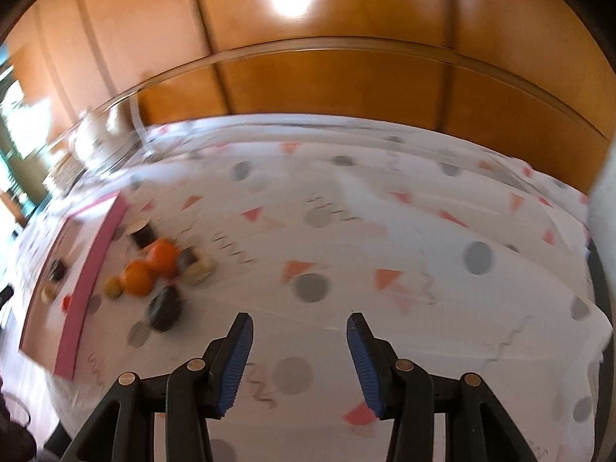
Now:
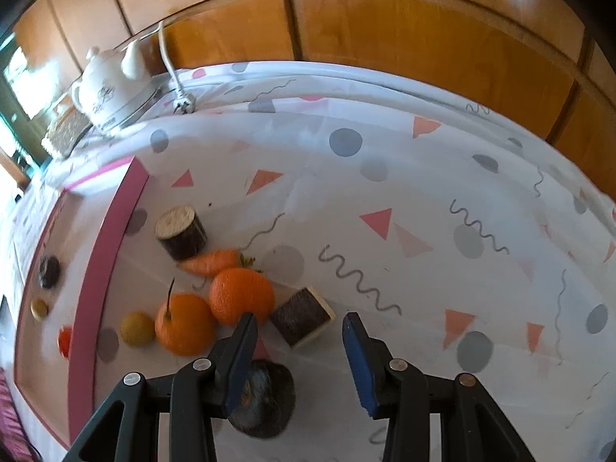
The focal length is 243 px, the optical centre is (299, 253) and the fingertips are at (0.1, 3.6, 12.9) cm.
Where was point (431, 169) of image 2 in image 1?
[298, 176]
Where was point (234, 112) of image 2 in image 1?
[179, 160]
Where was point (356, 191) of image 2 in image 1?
[243, 199]
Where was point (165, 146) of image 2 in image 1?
[139, 185]
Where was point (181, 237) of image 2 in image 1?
[138, 234]
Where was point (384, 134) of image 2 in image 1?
[267, 159]
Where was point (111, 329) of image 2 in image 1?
[97, 294]
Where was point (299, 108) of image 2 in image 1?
[215, 153]
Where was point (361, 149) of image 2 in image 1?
[252, 173]
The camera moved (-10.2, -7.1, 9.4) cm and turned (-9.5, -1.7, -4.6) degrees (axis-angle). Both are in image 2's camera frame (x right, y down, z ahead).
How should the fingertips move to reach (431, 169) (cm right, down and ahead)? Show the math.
Match in image 1: (298, 176)
Lens distortion: too large to triangulate
Depth ~ 18.4 cm
Right of the camera ~ 11.8 cm
Down from the camera ~ -7.5 cm
Offset = (right, down, depth) - fingertips = (11.8, -7.5, 18.4) - (0.1, 3.6, 12.9) = (11.7, -11.1, 5.5) cm
Between the fingers? no
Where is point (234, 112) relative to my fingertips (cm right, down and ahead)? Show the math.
Match in image 1: (179, 160)
Lens distortion: too large to triangulate
Depth ~ 22.2 cm
Right of the camera ~ -6.9 cm
Down from the camera ~ -15.2 cm
Offset = (right, down, depth) - fingertips = (-6.9, -15.2, 22.2) - (0.1, 3.6, 12.9) = (-7.0, -18.8, 9.3) cm
Between the fingers? no
